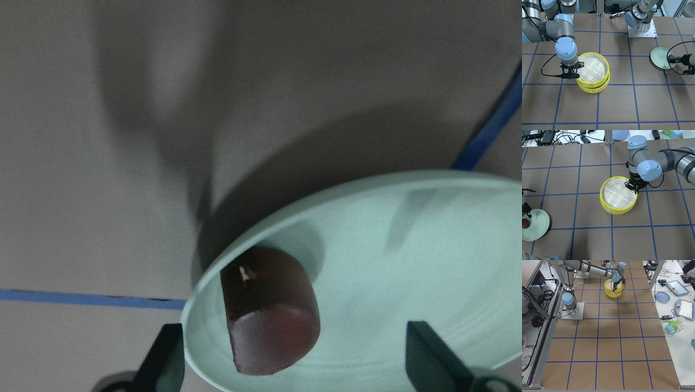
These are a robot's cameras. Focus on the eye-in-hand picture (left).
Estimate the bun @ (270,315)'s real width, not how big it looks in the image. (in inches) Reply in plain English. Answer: I'd estimate 1.5 inches.
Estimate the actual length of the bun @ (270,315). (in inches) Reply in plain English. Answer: About 2.3 inches, I think.
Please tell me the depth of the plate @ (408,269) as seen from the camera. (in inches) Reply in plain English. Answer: Depth: 7.6 inches.
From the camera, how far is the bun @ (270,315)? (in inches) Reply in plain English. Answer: About 5.7 inches from the camera.
